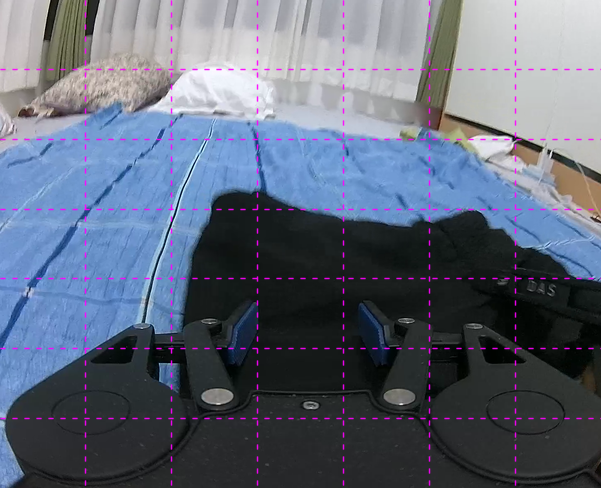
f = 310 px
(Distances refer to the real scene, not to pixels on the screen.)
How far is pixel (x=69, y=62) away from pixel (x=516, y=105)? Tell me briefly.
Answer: 2.246m
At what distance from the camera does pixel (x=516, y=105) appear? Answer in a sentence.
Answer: Pixel (x=516, y=105) sits about 1.024m away.
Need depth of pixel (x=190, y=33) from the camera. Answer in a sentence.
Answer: It's roughly 1.323m from the lens.
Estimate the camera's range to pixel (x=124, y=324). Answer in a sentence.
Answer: Pixel (x=124, y=324) sits about 0.171m away.
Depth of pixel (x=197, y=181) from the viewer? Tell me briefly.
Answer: 0.392m.
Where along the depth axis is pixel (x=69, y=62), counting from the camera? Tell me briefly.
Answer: About 1.115m from the camera.
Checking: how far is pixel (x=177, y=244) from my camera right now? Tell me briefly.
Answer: 0.259m from the camera.
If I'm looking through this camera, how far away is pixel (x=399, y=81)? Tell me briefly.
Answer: 1.629m.
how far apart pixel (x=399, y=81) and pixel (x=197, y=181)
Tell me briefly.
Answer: About 1.686m.
